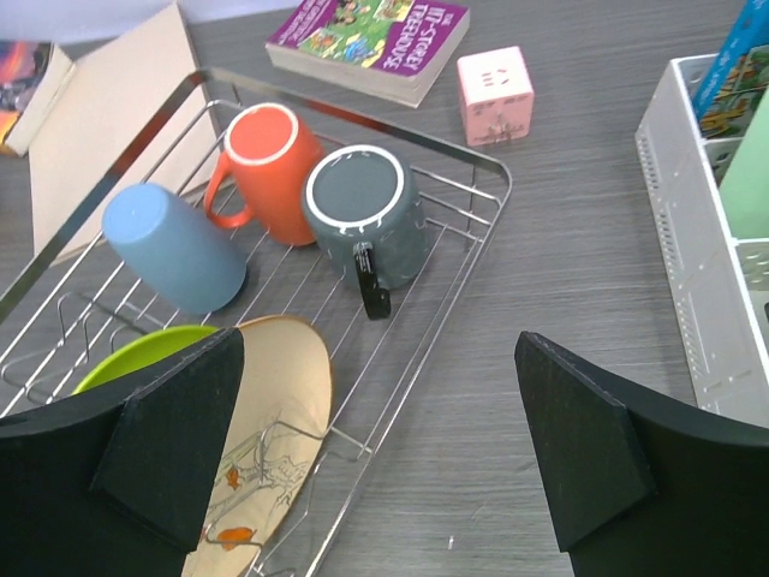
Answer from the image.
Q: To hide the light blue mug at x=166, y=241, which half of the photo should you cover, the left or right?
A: left
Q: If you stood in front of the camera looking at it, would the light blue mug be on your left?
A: no
